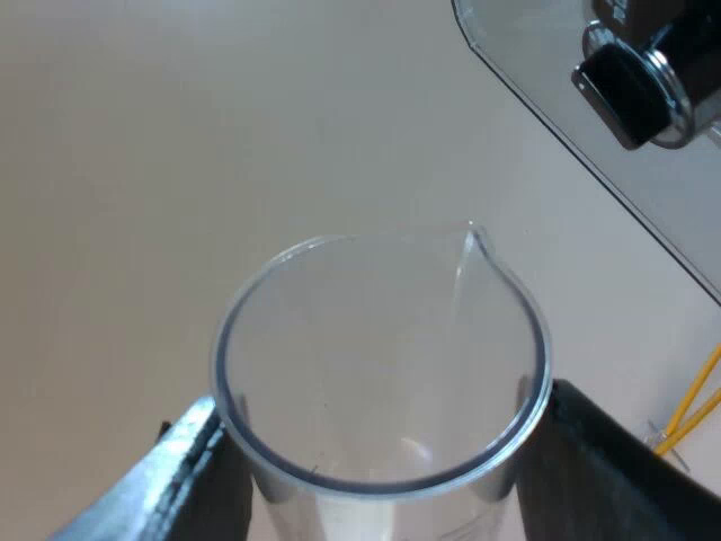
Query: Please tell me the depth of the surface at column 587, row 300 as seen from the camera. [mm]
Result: It's about 875 mm away.
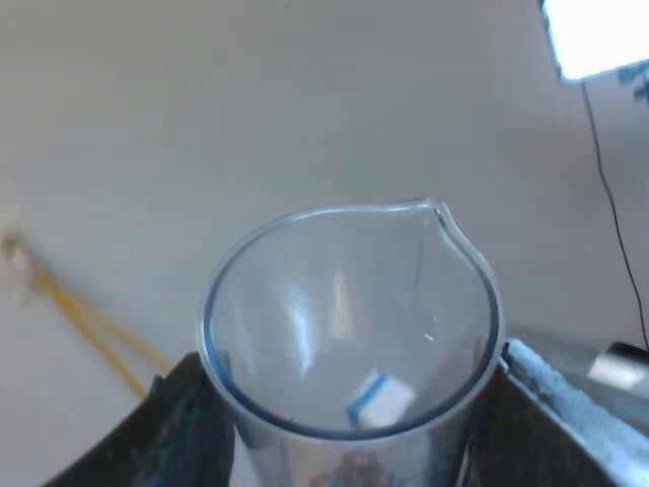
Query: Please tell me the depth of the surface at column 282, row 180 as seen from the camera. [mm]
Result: It's about 884 mm away.
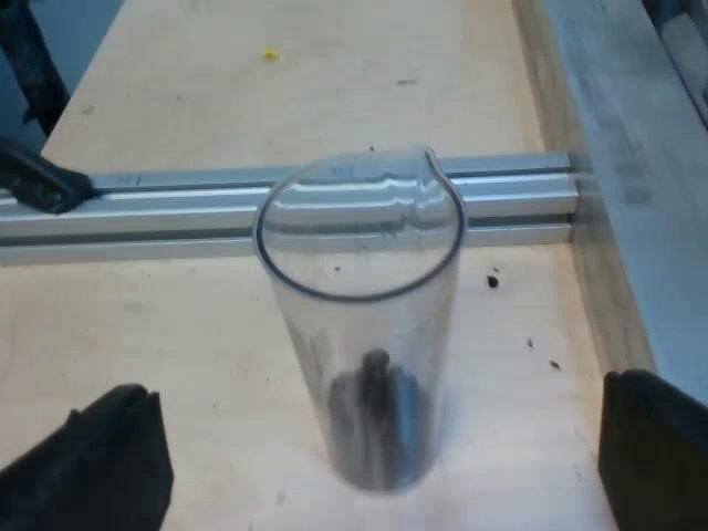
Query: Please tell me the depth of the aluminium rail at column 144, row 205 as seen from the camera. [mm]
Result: It's about 300 mm away.
